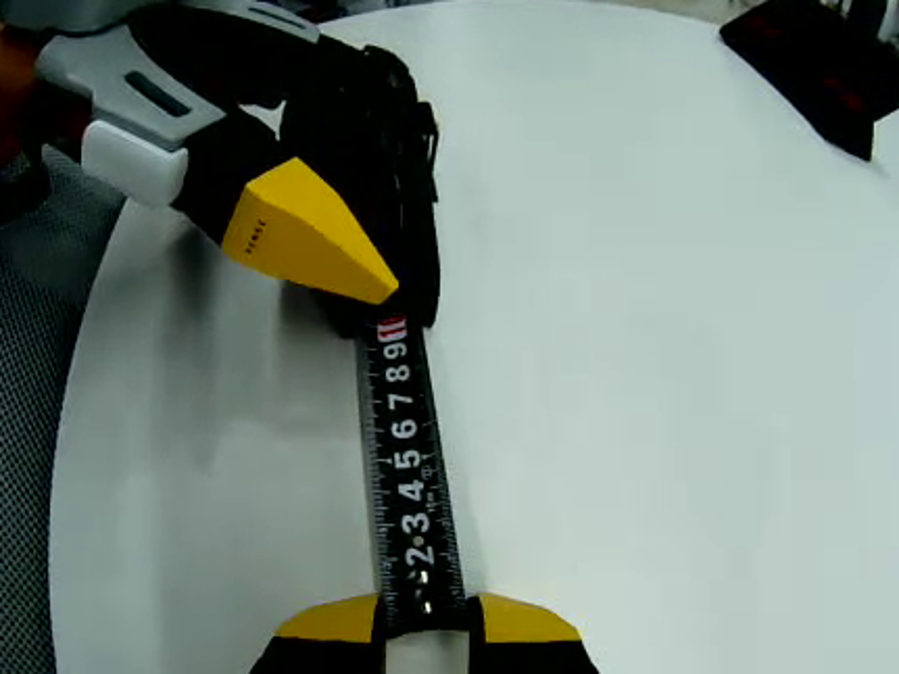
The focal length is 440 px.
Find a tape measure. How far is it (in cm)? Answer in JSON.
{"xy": [420, 585], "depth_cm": 10.5}
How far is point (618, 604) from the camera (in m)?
0.12
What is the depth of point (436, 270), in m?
0.15
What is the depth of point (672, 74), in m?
0.26
